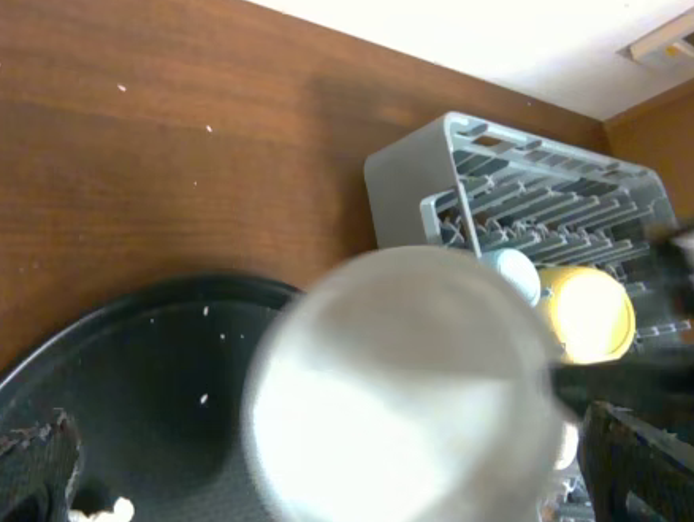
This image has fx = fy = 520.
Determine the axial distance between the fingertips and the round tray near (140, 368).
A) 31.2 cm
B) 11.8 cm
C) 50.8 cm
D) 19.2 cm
D
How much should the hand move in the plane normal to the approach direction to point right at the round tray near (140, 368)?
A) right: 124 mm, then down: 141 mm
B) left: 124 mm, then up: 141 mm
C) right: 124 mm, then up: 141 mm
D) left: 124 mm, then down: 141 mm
D
